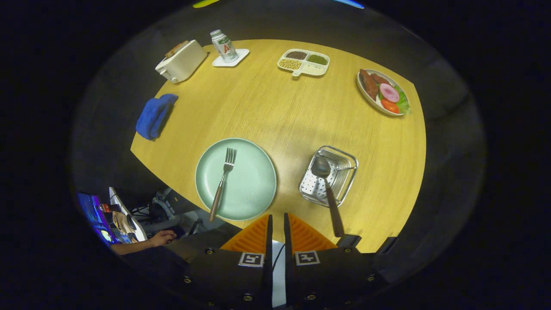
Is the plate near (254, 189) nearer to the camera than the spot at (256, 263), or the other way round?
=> The spot at (256, 263)
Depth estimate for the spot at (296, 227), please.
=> 4.4 inches
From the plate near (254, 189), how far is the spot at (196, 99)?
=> 15.7 inches
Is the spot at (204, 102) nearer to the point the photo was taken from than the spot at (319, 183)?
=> No
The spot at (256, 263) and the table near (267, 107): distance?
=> 14.4 inches
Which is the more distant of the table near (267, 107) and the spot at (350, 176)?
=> The table near (267, 107)
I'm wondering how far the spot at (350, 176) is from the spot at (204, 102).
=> 19.1 inches
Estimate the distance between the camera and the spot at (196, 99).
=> 15.2 inches
